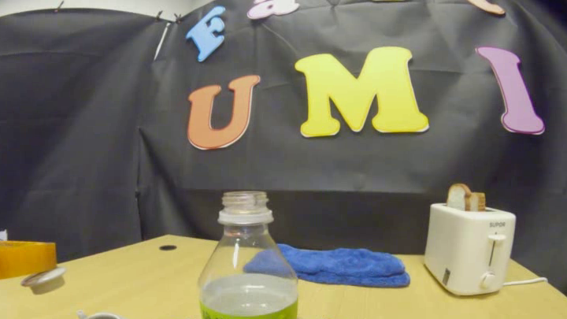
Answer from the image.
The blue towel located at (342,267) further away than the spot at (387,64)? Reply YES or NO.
NO
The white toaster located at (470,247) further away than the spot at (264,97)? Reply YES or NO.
NO
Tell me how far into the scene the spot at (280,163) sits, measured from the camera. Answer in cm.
around 74.9 cm
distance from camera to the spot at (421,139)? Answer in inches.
around 22.8 in
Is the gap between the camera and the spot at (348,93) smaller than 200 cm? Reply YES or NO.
YES
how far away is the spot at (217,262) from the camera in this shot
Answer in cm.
around 12.4 cm
